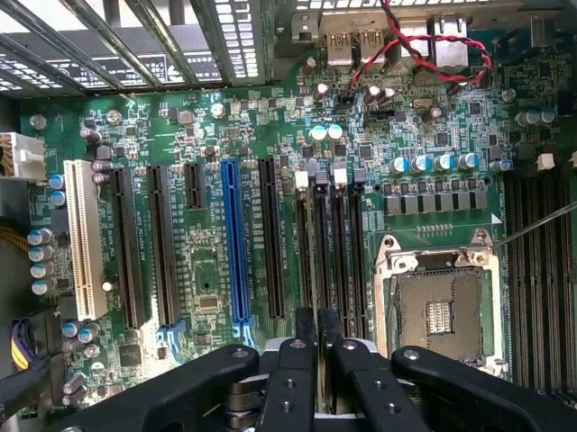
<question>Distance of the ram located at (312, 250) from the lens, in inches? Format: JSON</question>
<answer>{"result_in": 8.1}</answer>
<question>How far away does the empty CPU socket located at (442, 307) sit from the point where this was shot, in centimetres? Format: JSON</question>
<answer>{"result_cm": 21.1}</answer>
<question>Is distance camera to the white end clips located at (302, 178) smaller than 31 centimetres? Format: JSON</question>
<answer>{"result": true}</answer>
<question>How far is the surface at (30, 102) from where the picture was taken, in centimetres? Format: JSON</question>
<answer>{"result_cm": 19.8}</answer>
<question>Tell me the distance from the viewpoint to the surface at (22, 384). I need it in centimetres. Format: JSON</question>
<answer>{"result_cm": 14.3}</answer>
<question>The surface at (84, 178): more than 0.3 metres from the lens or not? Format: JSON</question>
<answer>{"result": false}</answer>
